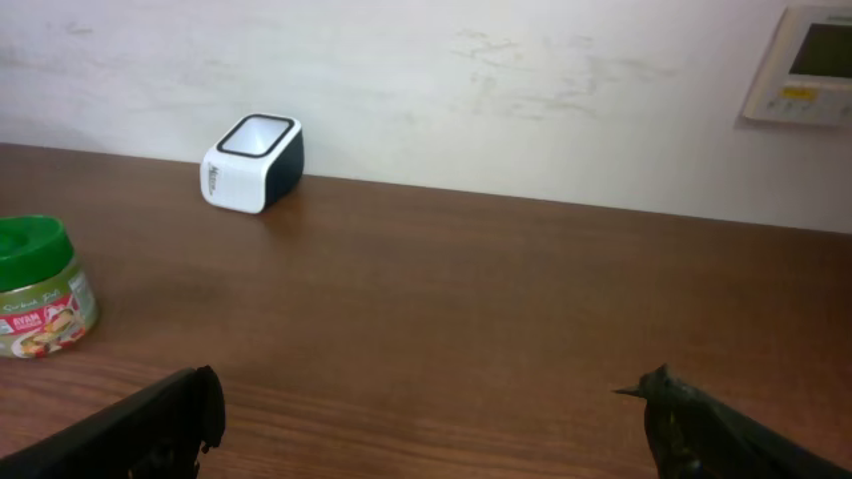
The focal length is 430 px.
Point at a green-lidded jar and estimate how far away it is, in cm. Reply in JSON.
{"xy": [48, 308], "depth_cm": 29.5}
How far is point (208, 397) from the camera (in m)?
0.10
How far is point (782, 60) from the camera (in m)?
0.49
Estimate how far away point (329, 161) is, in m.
0.63
